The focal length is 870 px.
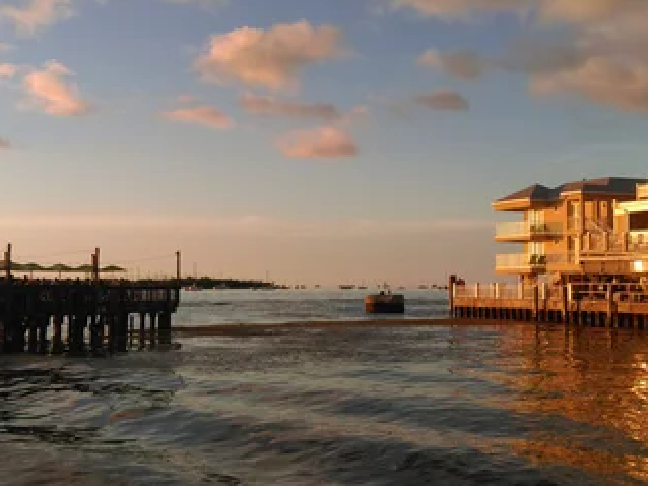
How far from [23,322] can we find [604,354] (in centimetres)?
3463

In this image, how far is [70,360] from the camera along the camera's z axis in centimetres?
4587

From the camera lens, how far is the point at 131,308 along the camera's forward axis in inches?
2391

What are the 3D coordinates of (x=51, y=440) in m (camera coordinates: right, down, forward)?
(-6.95, 5.03, 22.61)

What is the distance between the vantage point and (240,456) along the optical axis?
66.7 ft

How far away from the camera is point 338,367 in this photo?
4009cm

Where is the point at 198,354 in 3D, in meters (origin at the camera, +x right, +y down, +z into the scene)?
(-7.00, 6.22, 48.85)

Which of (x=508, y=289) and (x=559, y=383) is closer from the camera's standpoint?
(x=559, y=383)

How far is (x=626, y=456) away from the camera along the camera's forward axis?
755 inches

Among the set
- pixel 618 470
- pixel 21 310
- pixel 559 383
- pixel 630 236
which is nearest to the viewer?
pixel 618 470

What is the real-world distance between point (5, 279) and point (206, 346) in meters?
13.4

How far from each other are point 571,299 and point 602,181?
50.1 ft

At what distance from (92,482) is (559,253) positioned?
60.4 meters

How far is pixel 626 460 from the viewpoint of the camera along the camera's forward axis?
18785 millimetres

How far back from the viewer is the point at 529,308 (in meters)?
71.9

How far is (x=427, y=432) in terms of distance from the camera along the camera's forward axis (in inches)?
892

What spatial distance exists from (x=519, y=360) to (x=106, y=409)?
69.3ft

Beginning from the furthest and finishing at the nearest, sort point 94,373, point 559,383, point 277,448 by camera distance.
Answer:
point 94,373 → point 559,383 → point 277,448

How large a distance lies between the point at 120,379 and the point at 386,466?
2045 centimetres

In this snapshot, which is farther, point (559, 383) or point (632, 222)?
point (632, 222)

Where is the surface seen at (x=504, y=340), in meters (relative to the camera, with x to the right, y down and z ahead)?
(11.39, 6.13, 54.44)

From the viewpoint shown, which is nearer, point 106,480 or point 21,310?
point 106,480

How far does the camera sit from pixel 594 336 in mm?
55331
